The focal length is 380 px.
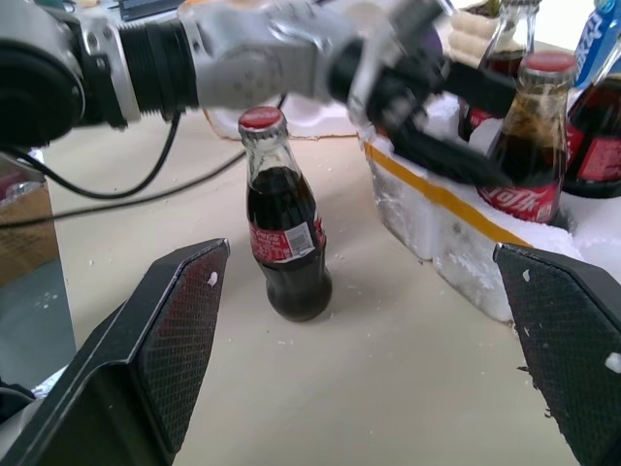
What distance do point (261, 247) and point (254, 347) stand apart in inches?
3.87

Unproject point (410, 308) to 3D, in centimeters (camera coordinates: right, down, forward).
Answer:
(8.9, 6.4, 32.3)

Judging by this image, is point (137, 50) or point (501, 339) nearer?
point (137, 50)

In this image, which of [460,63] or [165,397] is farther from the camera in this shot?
[460,63]

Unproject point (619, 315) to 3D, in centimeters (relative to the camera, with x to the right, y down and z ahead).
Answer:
(5.2, 1.4, 6.3)

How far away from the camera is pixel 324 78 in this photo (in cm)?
25.2

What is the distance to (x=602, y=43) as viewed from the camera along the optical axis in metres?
0.449

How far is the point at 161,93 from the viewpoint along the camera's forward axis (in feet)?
0.761

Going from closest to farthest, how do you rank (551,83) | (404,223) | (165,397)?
(165,397)
(551,83)
(404,223)

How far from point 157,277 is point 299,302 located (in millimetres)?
244

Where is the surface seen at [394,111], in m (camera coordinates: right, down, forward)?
(0.056, -0.077, 0.241)

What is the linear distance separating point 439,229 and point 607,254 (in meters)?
0.105

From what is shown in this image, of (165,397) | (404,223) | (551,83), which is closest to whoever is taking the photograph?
(165,397)

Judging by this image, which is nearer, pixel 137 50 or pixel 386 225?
pixel 137 50

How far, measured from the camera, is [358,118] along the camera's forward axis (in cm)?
25.5

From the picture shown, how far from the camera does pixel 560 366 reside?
74mm

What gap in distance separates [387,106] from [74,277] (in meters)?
0.359

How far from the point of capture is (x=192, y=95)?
0.242 m

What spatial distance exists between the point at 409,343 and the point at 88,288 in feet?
1.032

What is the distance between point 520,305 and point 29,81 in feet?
0.753

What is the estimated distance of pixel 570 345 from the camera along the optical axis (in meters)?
0.071

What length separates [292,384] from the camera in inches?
11.46

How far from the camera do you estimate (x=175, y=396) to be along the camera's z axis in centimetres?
6.8
